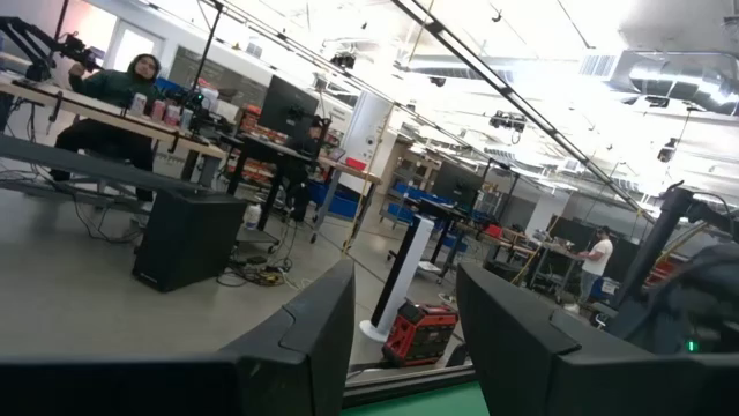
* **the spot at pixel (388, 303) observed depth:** 225.3 cm.
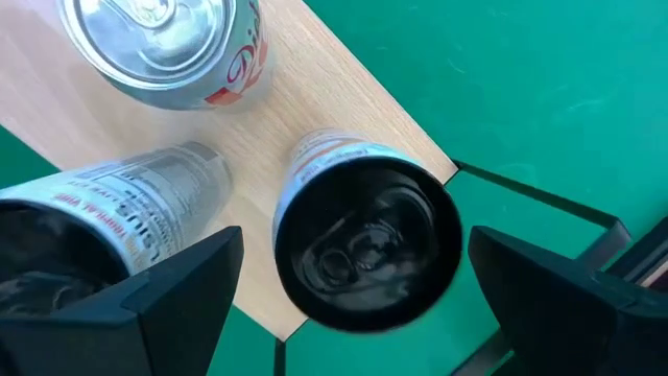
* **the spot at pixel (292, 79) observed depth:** 23.2 cm.
